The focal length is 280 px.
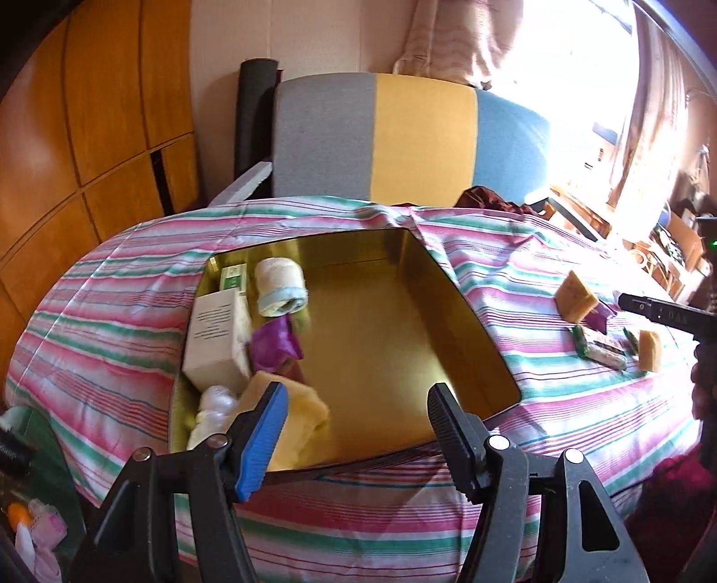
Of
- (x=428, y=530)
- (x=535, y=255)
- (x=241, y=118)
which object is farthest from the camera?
(x=241, y=118)

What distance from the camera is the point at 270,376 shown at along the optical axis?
7.76 inches

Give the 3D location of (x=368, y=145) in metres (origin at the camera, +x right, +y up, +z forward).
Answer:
(0.041, 0.590, 0.839)

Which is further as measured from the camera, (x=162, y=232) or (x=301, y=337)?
(x=162, y=232)

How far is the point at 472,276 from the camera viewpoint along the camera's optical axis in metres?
0.370

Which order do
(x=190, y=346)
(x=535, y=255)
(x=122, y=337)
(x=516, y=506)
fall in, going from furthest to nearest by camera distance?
1. (x=535, y=255)
2. (x=122, y=337)
3. (x=190, y=346)
4. (x=516, y=506)

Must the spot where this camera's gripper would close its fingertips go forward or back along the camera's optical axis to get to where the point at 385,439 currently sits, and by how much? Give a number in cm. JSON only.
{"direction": "forward", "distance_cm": 8.3}

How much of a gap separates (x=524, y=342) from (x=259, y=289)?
0.321 metres

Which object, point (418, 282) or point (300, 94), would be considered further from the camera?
point (300, 94)

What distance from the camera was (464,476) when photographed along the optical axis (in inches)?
2.67

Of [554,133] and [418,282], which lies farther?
[554,133]

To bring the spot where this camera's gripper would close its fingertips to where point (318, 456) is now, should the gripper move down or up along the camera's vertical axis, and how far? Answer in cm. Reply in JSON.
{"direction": "down", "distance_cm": 8.1}

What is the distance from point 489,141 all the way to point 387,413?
1.025 meters

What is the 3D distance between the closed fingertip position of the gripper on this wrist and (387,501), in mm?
118

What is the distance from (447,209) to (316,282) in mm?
399

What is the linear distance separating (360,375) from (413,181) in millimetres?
864

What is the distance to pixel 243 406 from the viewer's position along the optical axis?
0.180m

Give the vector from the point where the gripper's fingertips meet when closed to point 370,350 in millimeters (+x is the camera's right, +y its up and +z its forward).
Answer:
(14, -3, 151)

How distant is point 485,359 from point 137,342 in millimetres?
409

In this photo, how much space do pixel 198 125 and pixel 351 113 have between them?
0.813m

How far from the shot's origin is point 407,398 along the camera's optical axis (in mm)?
242

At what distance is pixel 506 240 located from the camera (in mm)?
464

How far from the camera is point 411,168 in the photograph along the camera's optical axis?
87.5 cm

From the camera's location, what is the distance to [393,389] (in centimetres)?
24.9

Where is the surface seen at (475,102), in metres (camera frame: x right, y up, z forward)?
(0.438, 0.776, 0.718)

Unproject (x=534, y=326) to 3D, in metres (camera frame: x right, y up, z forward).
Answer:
(0.236, -0.017, 0.311)

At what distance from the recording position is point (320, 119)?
0.796 metres
